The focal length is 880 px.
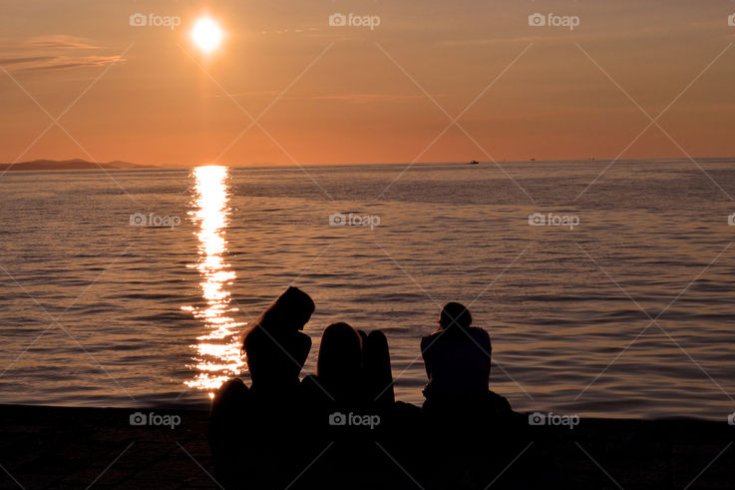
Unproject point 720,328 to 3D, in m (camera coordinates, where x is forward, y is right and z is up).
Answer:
(16.46, 6.47, -1.54)

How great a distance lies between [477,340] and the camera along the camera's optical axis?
6635mm

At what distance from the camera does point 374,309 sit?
61.7ft

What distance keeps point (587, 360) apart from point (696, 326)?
158 inches

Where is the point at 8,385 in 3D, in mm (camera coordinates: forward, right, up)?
(12476, -5138, -2013)

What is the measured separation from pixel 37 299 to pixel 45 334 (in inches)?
197

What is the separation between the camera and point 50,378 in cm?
1284

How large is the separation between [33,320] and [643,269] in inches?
643

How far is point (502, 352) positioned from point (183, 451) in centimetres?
859

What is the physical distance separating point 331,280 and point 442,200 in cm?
4754

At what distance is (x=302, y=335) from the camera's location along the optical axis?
6.13 meters

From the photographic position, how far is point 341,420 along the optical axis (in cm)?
634

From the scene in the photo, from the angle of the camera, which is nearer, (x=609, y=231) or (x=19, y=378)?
(x=19, y=378)

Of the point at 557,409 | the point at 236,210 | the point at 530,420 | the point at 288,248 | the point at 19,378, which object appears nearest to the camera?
the point at 530,420

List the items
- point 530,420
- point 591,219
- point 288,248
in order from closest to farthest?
point 530,420, point 288,248, point 591,219

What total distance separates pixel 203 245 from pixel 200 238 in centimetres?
389

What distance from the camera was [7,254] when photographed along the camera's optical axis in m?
32.1

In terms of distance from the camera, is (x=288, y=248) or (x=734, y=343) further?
(x=288, y=248)

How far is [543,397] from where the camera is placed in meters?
11.4

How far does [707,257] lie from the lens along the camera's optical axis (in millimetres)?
27640

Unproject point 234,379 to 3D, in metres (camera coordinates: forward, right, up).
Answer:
(6.23, -0.94, -0.95)

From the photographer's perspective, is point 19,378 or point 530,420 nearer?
point 530,420

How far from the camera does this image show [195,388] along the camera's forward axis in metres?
12.2
